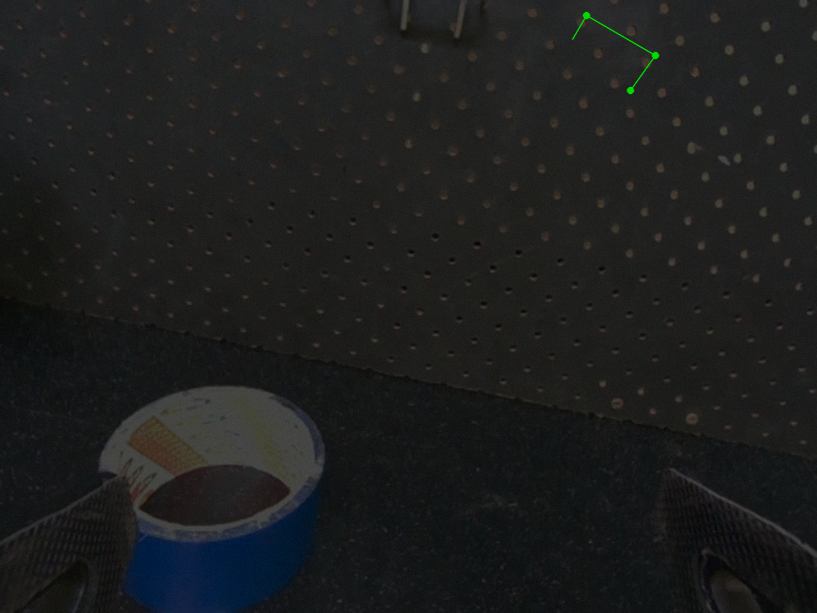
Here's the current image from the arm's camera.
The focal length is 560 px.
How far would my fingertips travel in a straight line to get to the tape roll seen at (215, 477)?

From the fingertips, the distance to the tape roll seen at (215, 477) comes to 0.218 metres.

